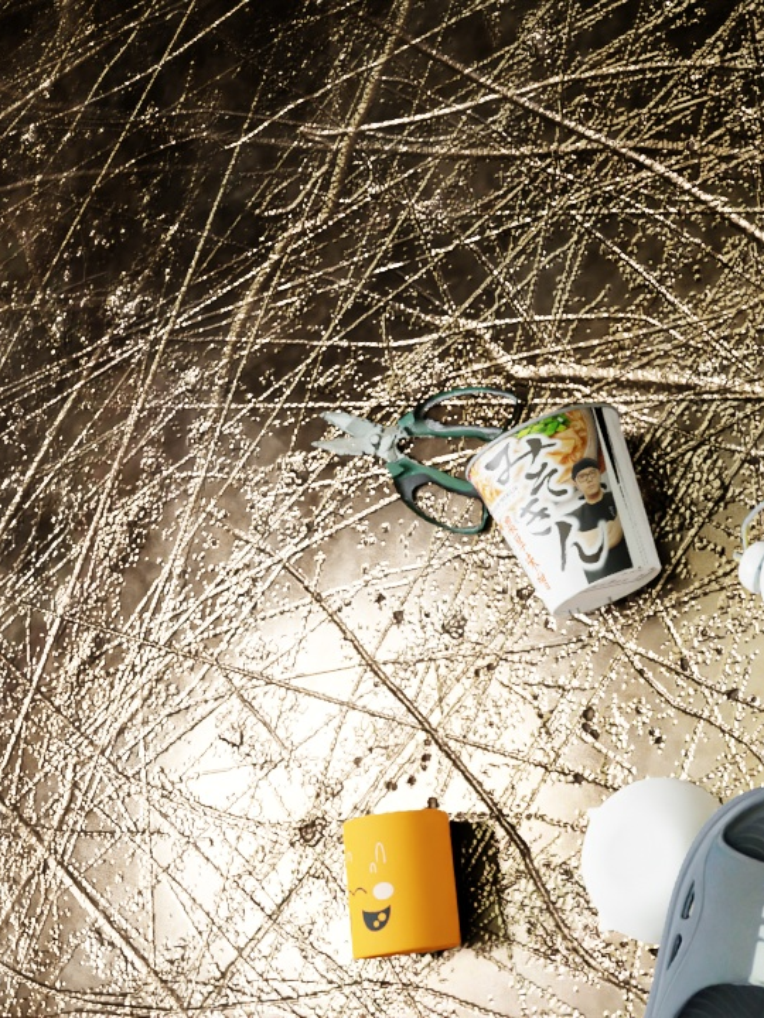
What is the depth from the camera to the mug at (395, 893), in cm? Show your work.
Edge pixels: (394, 812), (407, 953)
Real span across the view ≈ 10.5 cm
Span in the image = sqrt((407 - 394)^2 + (953 - 812)^2) = 142 px
Focal length ≈ 1300 px
Distance = focal length * real span / span in the image = 1300 * 10.5 / 142 = 96.1 cm
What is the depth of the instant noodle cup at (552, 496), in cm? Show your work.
Edge pixels: (532, 418), (603, 605)
Real span across the view ≈ 14.6 cm
Span in the image = sqrt((603 - 532)^2 + (605 - 418)^2) = 200 px
Distance = focal length * real span / span in the image = 1300 * 14.6 / 200 = 94.9 cm
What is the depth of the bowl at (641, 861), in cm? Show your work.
Edge pixels: (673, 778), (605, 931)
Real span across the view ≈ 11.5 cm
Span in the image = sqrt((673 - 605)^2 + (931 - 778)^2) = 167 px
Distance = focal length * real span / span in the image = 1300 * 11.5 / 167 = 89.5 cm
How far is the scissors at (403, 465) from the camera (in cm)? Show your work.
Edge pixels: (322, 416), (521, 416)
Real span across the view ≈ 16.6 cm
Span in the image = 521 - 322 = 199 px
Distance = focal length * real span / span in the image = 1300 * 16.6 / 199 = 108.4 cm
